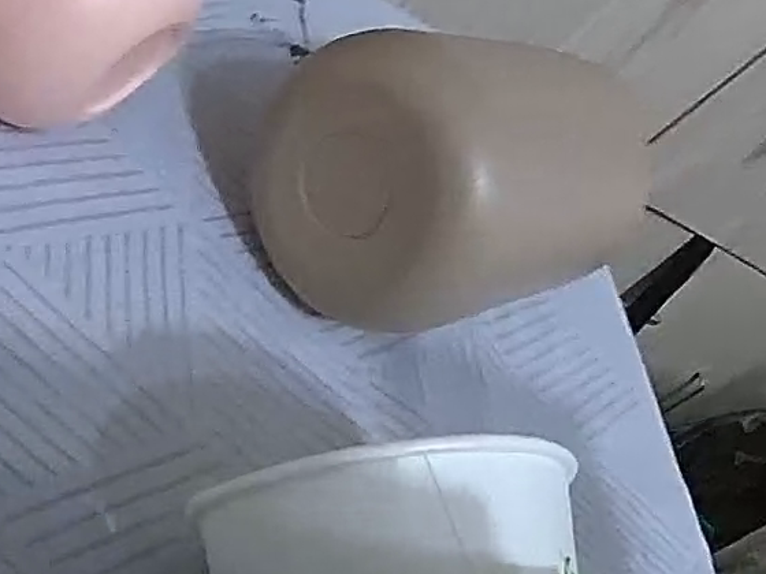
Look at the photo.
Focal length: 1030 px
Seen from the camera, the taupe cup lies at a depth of 217mm.
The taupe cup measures 69mm across.
